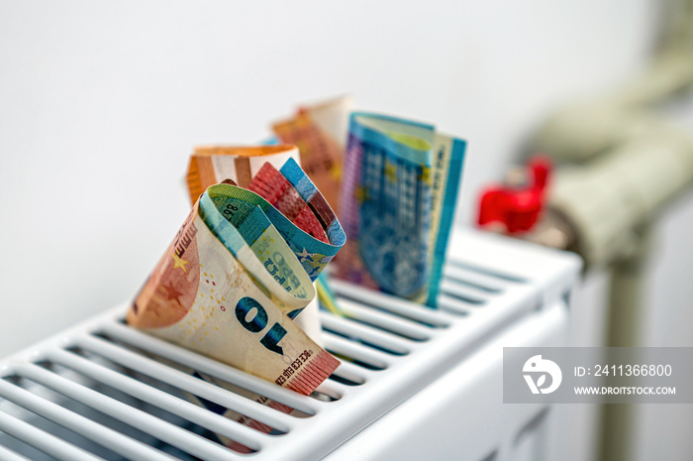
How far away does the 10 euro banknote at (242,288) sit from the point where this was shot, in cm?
37.3 centimetres
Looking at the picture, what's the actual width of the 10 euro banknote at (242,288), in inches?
2.9 inches
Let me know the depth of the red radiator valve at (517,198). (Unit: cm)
57.6 centimetres
